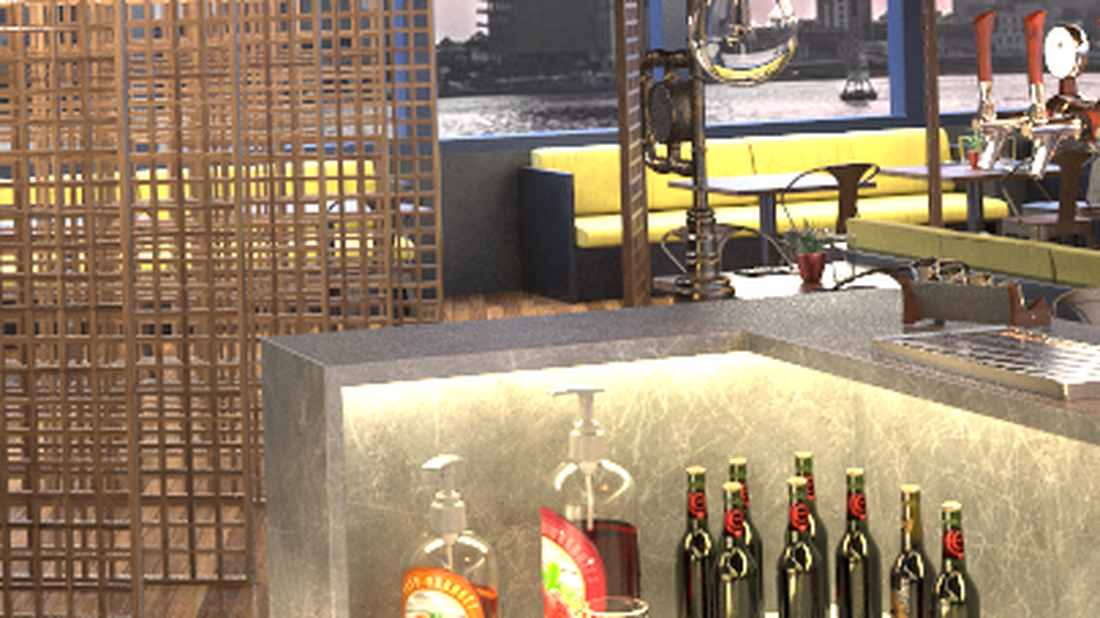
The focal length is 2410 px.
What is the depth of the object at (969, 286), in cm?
321.8
